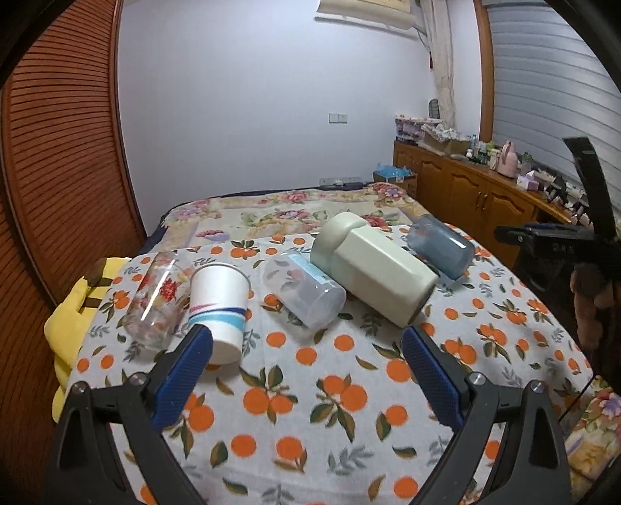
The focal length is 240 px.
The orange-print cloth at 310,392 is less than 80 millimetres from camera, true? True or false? False.
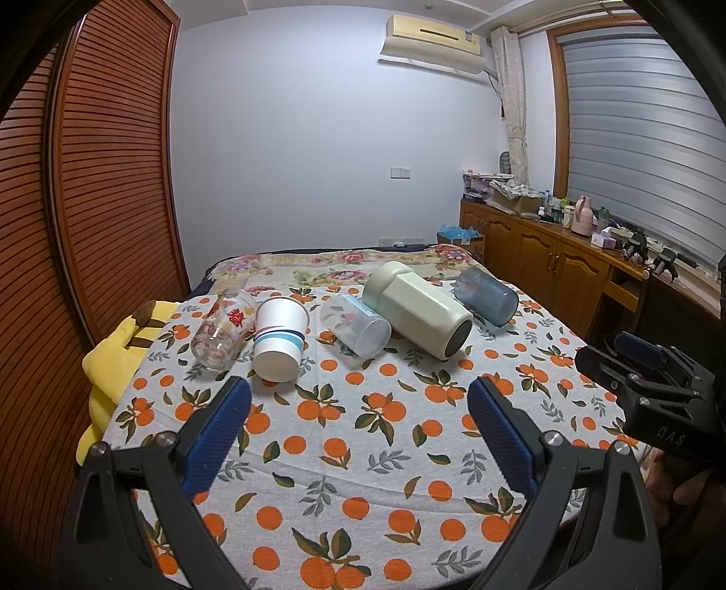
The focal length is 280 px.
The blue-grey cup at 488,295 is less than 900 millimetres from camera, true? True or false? True.
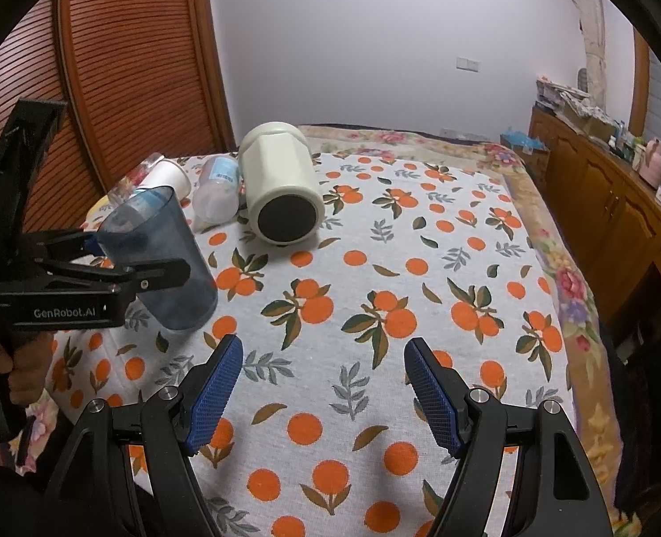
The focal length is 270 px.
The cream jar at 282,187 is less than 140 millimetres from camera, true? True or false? False.
